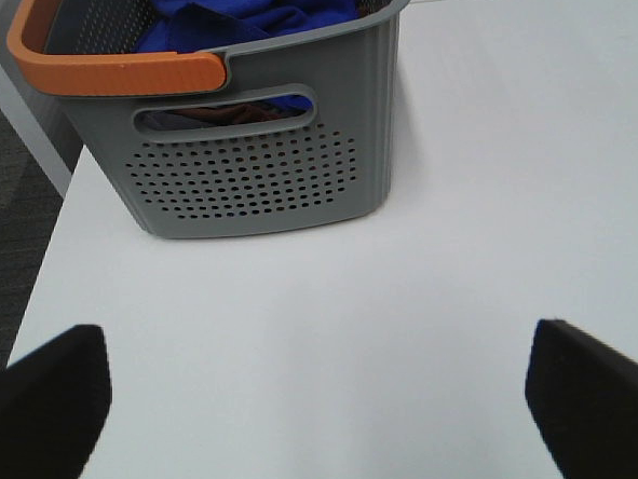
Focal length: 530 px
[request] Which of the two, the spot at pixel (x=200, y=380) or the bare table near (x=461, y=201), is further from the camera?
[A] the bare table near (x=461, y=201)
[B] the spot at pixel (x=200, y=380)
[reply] [A]
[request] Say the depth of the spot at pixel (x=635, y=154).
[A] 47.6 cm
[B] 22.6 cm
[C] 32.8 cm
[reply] [A]
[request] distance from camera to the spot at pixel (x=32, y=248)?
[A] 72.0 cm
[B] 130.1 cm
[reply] [B]
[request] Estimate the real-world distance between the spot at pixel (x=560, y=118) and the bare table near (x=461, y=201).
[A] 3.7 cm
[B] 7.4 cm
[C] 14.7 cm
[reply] [C]
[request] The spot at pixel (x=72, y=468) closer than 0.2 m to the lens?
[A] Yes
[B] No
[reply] [A]
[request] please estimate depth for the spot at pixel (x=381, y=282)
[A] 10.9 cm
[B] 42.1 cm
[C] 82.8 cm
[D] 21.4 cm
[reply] [B]
